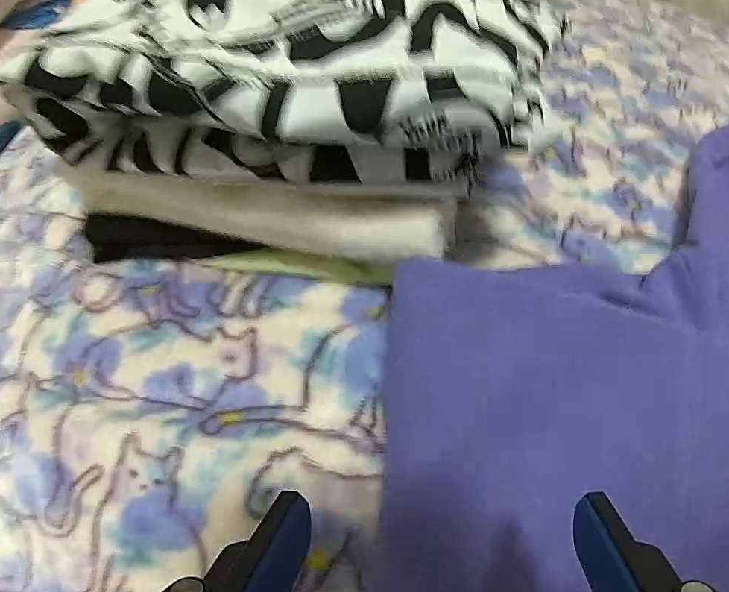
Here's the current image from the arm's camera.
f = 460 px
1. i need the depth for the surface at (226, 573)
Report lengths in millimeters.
Roughly 72 millimeters
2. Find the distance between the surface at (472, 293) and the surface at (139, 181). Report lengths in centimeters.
Roughly 21.2 centimeters
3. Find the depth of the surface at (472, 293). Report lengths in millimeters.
Roughly 236 millimeters
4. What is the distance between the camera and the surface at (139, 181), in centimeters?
Roughly 25.9 centimeters
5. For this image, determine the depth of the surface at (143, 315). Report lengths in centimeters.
Roughly 25.1 centimeters
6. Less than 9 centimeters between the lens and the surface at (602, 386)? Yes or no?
No
